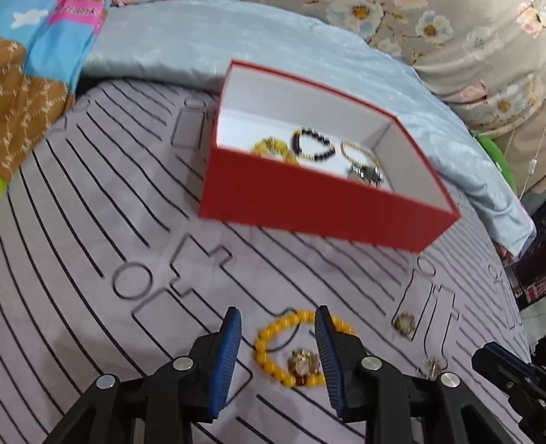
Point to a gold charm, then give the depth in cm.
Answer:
(303, 363), 14.7 cm

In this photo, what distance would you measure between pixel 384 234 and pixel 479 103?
1.225 meters

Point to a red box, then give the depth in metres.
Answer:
(320, 205), 0.187 metres

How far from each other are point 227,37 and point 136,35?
0.167 meters

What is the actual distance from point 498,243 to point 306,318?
0.608 meters

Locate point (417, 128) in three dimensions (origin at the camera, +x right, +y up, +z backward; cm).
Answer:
(28.1, 18.9, -44.5)

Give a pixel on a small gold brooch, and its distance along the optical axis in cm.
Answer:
(405, 324), 18.7 cm

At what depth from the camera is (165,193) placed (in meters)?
0.195

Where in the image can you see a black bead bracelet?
(314, 144)

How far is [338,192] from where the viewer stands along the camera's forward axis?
17.7 centimetres

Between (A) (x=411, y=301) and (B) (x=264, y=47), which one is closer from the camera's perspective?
(A) (x=411, y=301)

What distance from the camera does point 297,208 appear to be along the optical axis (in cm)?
18.9

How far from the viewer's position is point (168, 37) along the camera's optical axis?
337 mm

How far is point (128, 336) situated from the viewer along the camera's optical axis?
12.4 centimetres

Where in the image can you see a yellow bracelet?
(273, 148)

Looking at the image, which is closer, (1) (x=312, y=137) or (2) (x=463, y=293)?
(2) (x=463, y=293)

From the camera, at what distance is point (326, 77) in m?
0.418

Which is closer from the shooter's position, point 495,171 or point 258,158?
point 258,158

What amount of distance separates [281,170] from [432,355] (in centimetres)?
20.0

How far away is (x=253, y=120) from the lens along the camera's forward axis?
302 mm

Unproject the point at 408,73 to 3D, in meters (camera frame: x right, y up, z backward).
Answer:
(0.581, 0.660, -0.922)

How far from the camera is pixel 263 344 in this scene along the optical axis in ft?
0.485

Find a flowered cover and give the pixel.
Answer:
(450, 27)
